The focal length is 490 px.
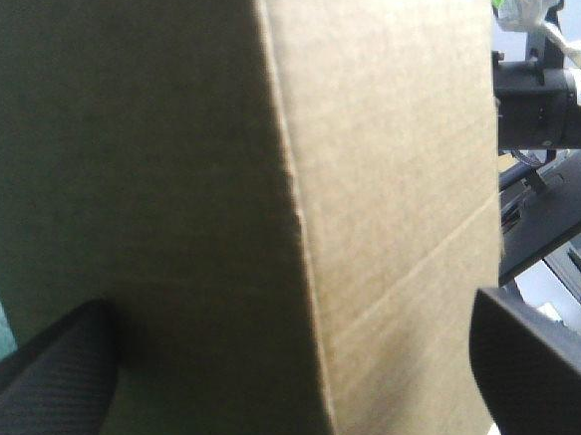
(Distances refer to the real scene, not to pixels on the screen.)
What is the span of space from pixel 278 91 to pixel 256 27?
11mm

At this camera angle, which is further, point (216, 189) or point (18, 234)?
point (18, 234)

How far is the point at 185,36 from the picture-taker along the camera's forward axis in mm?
88

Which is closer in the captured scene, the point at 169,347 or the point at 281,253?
the point at 281,253

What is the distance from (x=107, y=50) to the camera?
98 mm

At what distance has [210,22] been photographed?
8.4cm

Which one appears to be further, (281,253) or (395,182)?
(395,182)

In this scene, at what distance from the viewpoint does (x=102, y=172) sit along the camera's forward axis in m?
0.109

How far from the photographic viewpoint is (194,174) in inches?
3.76

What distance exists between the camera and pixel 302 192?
0.089 metres

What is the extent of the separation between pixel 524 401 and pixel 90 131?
0.343 feet

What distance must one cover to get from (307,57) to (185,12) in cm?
2.3

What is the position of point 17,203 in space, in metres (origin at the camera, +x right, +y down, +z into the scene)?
(-0.071, -0.004, 0.129)

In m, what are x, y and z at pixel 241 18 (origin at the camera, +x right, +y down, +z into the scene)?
(-0.008, -0.033, 0.081)

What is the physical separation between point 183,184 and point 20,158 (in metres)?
0.053

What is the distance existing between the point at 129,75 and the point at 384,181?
0.059 metres

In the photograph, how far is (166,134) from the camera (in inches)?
3.79

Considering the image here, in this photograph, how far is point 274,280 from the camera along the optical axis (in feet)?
0.307

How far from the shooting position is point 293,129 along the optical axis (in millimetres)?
86

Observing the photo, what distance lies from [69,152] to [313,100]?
5.9cm

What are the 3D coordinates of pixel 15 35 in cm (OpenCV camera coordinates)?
(-6.2, -4.2, 11.1)
